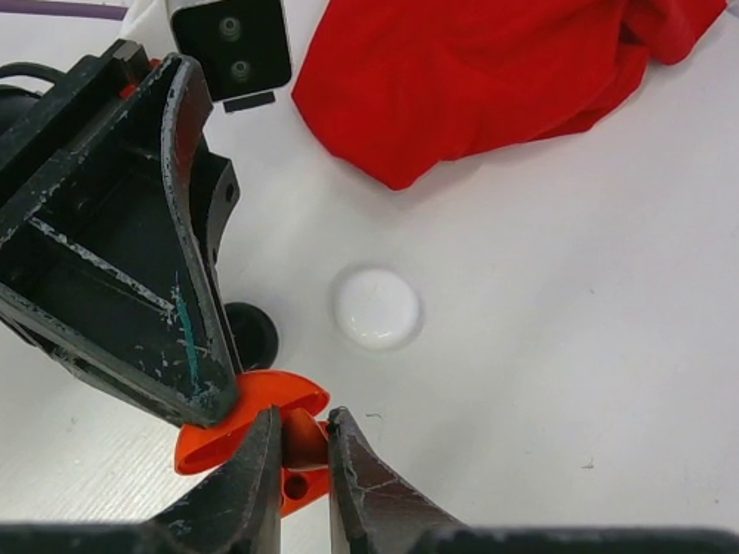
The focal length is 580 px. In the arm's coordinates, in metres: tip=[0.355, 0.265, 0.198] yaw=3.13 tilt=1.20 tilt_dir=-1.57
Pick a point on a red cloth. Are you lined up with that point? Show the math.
Red cloth: pixel (411, 86)
Going straight down, the gripper lands at: (307, 420)
Offset right in the image: about 0.059 m
Offset up in the image: about 0.235 m
Image right, in the arm's axes = (cos(yaw), sin(yaw)) = (cos(3.13), sin(3.13)) = (-1.000, 0.012)
Image up, in the arm's axes = (-sin(yaw), cos(yaw)) = (-0.012, -1.000)
Move = offset right * image right + offset up * image up = 0.059 * (-1.000, 0.012) + 0.235 * (-0.012, -1.000) = (-0.062, -0.234) m
New position = tip + move = (0.355, 0.265) + (-0.062, -0.234) = (0.293, 0.031) m
Distance to move = sqrt((-0.062)^2 + (-0.234)^2) = 0.242 m
Lined up (within 0.02 m)? 0.242 >= 0.02, so no
